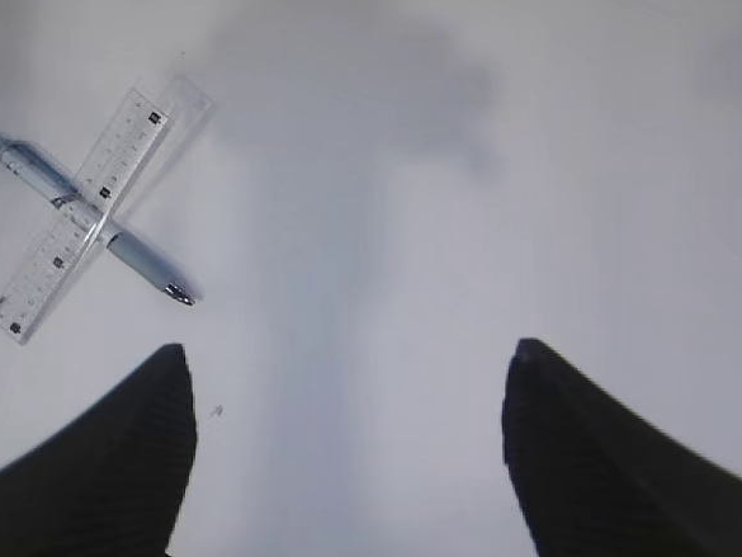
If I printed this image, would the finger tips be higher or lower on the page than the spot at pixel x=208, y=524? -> Higher
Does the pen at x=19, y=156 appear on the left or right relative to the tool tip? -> Left
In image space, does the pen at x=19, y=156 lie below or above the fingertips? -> Above
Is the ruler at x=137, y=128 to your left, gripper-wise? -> Yes
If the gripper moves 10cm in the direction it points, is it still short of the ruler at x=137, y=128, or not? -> Yes
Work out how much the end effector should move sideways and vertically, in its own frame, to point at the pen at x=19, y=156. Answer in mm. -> 174mm left and 34mm down
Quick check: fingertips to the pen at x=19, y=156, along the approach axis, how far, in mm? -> 236mm
